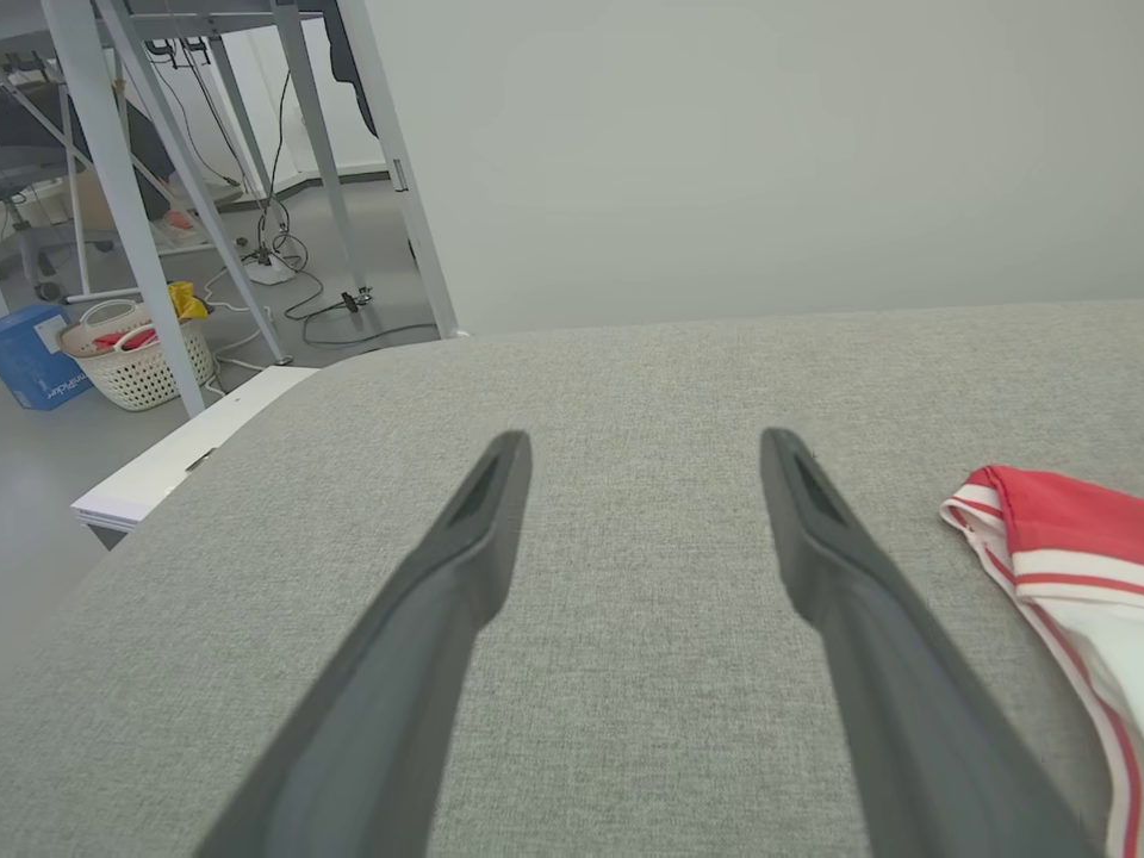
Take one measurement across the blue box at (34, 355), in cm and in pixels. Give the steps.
Physical span: about 21.8 cm
Edges: (13, 312), (58, 404)
Apparent span = sqrt((58 - 13)^2 + (404 - 312)^2) = 102 px
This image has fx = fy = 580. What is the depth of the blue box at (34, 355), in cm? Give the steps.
Distance from the camera = focal length * physical span / apparent span = 580 * 21.8 / 102 = 124.0 cm
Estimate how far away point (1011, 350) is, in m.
0.349
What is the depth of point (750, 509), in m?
0.263
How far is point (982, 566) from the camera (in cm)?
22.3
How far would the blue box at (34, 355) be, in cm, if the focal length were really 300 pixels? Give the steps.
Distance from the camera = focal length * physical span / apparent span = 300 * 21.8 / 102 = 64.1 cm
